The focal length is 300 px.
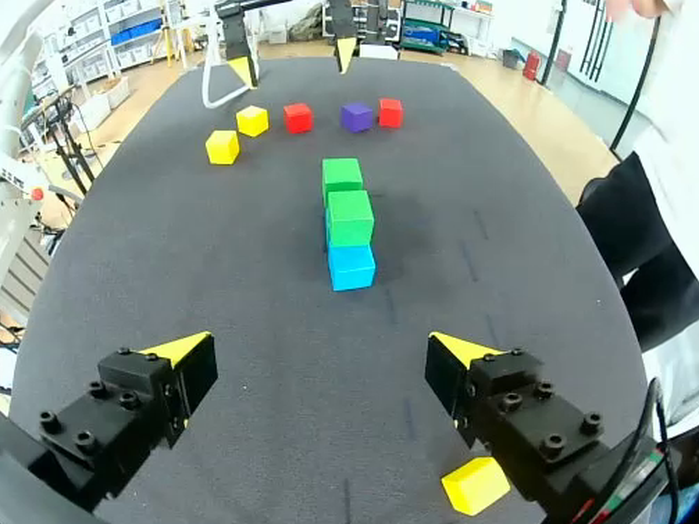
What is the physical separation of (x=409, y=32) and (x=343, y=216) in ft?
13.23

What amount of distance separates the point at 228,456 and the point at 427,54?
13.129ft

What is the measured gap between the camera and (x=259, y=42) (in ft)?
9.56

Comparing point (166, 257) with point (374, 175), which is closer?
point (166, 257)

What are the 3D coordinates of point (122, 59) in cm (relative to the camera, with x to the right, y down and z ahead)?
(-332.8, -292.4, 254.6)

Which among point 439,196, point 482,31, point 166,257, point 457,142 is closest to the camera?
point 166,257

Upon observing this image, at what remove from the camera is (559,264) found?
25.8cm

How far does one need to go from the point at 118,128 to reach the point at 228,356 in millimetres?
2739

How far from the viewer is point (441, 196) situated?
0.996 feet

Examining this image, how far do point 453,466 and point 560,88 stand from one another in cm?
438.6

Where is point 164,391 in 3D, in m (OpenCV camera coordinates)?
(-0.049, 0.036, 0.062)

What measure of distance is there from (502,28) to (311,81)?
4526 millimetres

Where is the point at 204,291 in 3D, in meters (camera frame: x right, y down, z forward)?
(-0.119, 0.026, 0.224)

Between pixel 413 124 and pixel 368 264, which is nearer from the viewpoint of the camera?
pixel 368 264

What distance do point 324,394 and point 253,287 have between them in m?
0.10

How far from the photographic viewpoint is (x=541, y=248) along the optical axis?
269mm

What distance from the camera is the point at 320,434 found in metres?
0.17

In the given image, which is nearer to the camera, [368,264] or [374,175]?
[368,264]

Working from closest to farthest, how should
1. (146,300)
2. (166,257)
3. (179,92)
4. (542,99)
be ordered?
1. (146,300)
2. (166,257)
3. (179,92)
4. (542,99)

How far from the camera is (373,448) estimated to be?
0.17 meters

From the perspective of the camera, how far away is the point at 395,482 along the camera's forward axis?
0.15 meters

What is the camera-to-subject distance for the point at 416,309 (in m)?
0.23

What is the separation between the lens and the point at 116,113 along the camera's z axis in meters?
1.95
